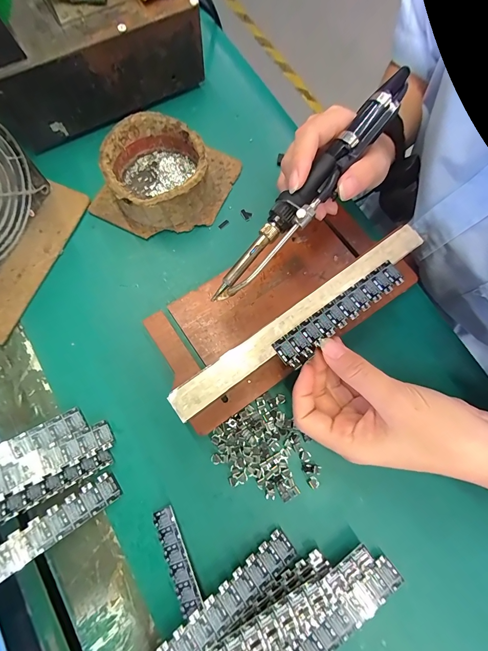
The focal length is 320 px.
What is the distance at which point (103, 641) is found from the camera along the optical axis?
0.685ft

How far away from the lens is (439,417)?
0.599 ft

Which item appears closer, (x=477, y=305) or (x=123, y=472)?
(x=123, y=472)

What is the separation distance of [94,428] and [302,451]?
0.151 meters

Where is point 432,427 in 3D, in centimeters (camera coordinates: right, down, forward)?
(10.6, 5.7, 18.1)

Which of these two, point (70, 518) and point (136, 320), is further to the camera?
point (136, 320)

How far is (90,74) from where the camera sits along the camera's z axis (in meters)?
0.263

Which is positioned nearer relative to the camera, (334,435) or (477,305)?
(334,435)

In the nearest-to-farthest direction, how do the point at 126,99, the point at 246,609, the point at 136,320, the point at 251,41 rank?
the point at 246,609, the point at 136,320, the point at 126,99, the point at 251,41

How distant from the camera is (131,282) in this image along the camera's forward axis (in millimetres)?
270

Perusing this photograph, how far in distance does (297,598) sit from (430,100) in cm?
42.2

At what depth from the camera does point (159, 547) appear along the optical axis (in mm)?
219

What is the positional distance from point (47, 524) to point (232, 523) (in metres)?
0.119

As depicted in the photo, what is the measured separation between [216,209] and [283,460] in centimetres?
21.6

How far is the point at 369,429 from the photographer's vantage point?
0.198m

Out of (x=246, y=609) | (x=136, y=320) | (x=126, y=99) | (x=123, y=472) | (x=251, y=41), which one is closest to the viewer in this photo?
(x=246, y=609)

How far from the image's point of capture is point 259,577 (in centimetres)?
20.9

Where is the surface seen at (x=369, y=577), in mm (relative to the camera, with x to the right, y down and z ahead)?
(83, 168, 216)

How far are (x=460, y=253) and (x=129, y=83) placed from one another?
31.6 cm

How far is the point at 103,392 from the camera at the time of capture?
0.246m

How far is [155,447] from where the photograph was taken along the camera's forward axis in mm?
238

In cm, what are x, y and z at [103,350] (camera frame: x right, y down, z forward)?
(-11.1, 2.0, 25.5)

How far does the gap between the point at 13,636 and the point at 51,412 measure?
0.142 m
